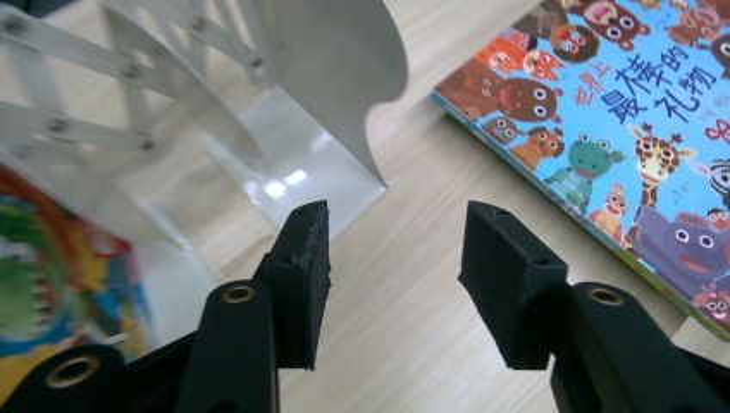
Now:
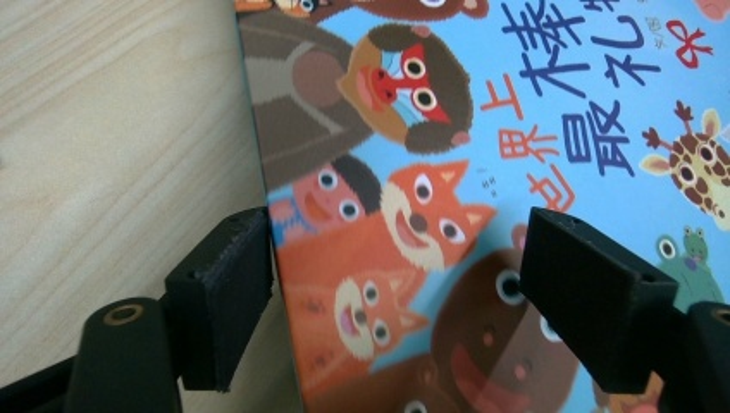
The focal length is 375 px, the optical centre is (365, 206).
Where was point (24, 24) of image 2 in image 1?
[395, 129]
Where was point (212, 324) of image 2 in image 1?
on the gripper
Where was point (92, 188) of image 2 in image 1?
[419, 196]
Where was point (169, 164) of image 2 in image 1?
[447, 190]
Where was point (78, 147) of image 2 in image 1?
[414, 179]
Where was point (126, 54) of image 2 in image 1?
[431, 141]
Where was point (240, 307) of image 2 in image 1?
on the gripper
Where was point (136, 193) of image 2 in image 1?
[435, 200]
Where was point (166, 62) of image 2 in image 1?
[446, 146]
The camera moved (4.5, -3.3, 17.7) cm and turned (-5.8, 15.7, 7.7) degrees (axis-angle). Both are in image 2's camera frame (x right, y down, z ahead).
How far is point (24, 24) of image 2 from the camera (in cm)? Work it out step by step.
In image 1: (395, 129)
Lens distortion: small
Without the rotation = (395, 129) rotated by (5.8, -15.7, -7.7) degrees = (277, 90)
Parallax in x = 277 - 24 = 253 px
Pixels from centre = 277 - 365 = -88 px
Depth = (focal length × move right - pixels from centre × move ahead) / parallax = (375 × 4.5 - (-88) × 17.7) / 253 = (1687.5 - (-1557.6)) / 253 = 3245.1 / 253 = 12.8 cm
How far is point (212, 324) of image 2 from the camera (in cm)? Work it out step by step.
In image 1: it moves with the camera, so can't triangulate
Depth ≈ 6.3 cm
